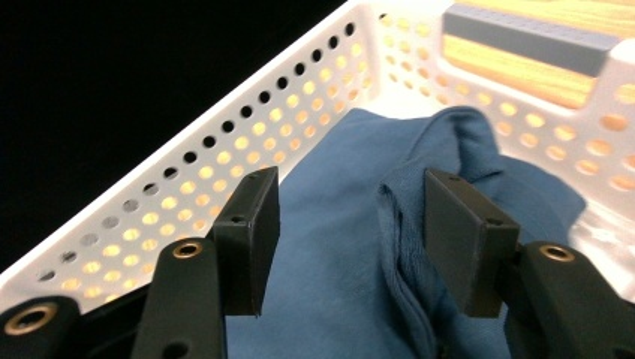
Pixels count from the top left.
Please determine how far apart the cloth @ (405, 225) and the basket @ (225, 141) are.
About 138 millimetres
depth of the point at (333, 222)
About 177 millimetres
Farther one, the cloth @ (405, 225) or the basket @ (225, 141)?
The basket
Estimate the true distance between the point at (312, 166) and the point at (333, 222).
About 46 millimetres
